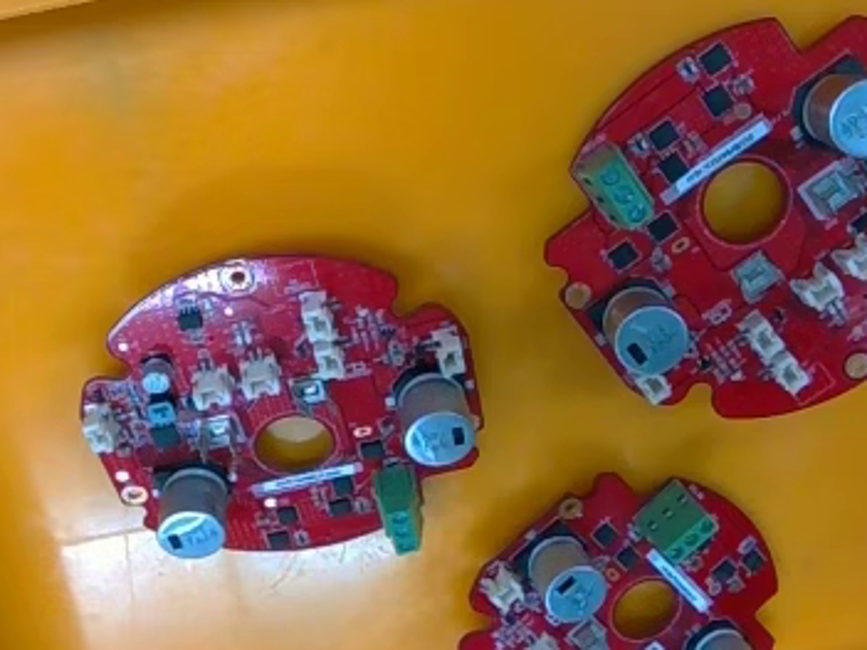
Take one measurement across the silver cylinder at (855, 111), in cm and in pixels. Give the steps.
Real size ~ 1.6 cm
Endpoints: (855, 75), (855, 156)
Size in the image = 156 - 75 = 81 px
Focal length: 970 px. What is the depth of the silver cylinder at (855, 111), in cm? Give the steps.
Distance from the camera = focal length * real size / size in the image = 970 * 1.6 / 81 = 19.2 cm
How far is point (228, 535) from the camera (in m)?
0.248
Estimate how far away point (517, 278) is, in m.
0.228
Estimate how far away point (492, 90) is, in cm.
21.0
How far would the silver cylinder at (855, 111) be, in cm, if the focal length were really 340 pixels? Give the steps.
Distance from the camera = focal length * real size / size in the image = 340 * 1.6 / 81 = 6.7 cm
